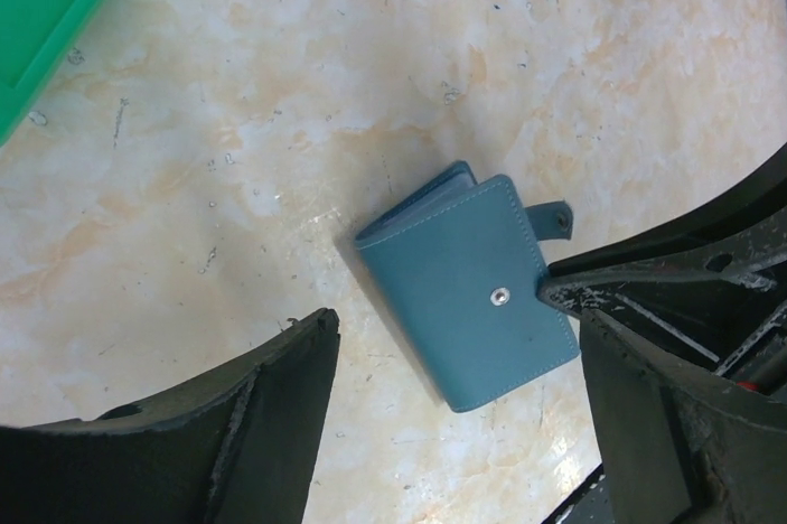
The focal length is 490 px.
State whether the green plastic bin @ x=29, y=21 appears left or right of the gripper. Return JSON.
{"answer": "left"}
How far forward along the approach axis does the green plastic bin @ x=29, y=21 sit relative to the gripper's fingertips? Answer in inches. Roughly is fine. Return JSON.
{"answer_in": 2}
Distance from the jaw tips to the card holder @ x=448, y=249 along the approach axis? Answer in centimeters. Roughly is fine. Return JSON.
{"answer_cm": 6}
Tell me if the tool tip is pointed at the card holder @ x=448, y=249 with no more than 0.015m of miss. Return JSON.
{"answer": false}
